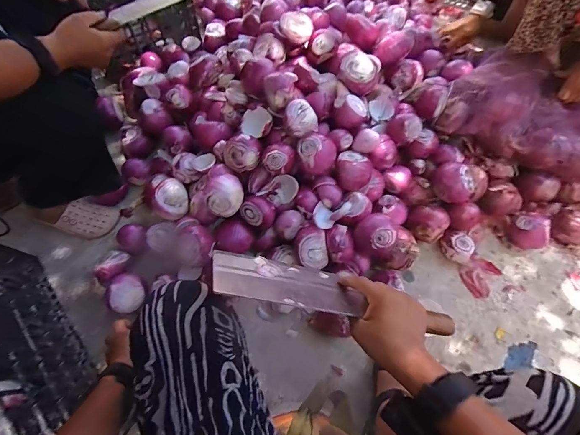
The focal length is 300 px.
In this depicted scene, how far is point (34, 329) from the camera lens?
0.571m

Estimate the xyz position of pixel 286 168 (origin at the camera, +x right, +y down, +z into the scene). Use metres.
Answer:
(-0.009, -0.111, 0.674)

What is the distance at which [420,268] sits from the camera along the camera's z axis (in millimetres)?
797

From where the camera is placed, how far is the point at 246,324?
70.1 centimetres

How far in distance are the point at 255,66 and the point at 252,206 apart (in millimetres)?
347

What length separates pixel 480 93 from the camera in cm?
79.1

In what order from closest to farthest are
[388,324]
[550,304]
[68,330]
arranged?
[388,324]
[68,330]
[550,304]

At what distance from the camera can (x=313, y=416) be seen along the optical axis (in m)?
0.496

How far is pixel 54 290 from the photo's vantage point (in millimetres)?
702

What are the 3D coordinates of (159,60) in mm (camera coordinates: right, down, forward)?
(-435, -525, 992)

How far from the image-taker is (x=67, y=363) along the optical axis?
23.10 inches

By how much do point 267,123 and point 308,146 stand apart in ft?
0.366

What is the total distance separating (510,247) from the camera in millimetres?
827

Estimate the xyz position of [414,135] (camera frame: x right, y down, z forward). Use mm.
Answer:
(312, -207, 754)

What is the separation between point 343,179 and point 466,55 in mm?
706

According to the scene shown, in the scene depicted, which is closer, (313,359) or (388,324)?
(388,324)

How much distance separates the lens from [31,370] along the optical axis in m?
0.490

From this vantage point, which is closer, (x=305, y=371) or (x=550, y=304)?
(x=305, y=371)

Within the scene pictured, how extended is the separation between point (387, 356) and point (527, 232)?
0.661m

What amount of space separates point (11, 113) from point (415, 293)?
0.927 meters

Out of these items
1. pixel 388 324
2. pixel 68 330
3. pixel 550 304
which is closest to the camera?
pixel 388 324

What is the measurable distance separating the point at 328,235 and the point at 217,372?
1.328ft

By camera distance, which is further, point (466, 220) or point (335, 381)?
point (466, 220)
